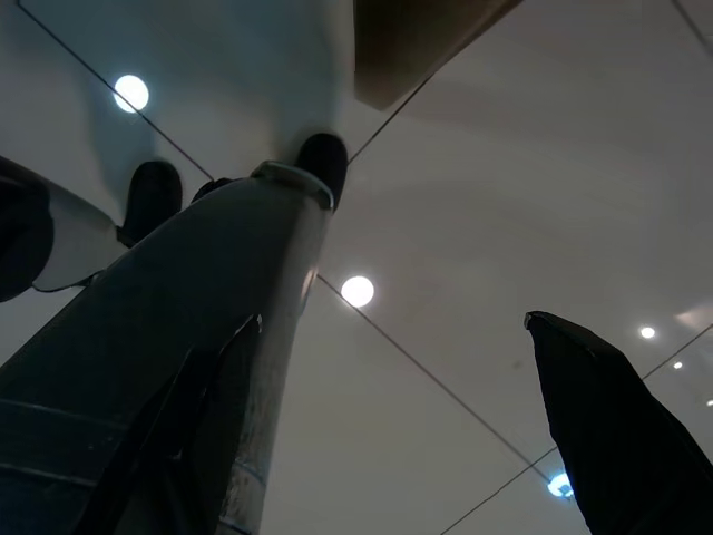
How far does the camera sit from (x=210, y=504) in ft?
0.261

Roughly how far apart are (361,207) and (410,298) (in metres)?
0.155

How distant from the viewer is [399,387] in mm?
712

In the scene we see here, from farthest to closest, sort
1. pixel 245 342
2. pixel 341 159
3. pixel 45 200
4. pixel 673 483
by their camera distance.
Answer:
pixel 341 159
pixel 45 200
pixel 245 342
pixel 673 483

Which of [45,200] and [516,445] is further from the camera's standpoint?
[516,445]

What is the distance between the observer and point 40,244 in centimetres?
32.9

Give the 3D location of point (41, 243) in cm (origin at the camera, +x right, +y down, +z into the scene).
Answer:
(-23.0, -1.5, 33.0)

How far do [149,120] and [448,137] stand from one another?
400 mm

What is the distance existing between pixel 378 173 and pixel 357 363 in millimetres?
293

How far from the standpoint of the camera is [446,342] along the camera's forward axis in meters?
0.694

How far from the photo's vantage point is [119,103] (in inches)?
23.38

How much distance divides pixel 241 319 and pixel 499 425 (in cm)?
72.7

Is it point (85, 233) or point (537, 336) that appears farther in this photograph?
point (85, 233)

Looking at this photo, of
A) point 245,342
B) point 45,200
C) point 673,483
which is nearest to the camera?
point 673,483

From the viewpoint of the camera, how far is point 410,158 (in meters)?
0.613

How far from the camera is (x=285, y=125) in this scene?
601mm

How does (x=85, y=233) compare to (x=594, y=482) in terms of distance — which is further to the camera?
(x=85, y=233)

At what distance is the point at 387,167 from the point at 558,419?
0.542m

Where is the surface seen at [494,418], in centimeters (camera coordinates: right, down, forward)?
(22.5, 25.1, 73.2)

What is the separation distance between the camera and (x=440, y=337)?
0.692m

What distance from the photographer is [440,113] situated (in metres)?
0.601

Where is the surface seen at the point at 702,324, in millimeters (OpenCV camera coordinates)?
(539, 94, 698)
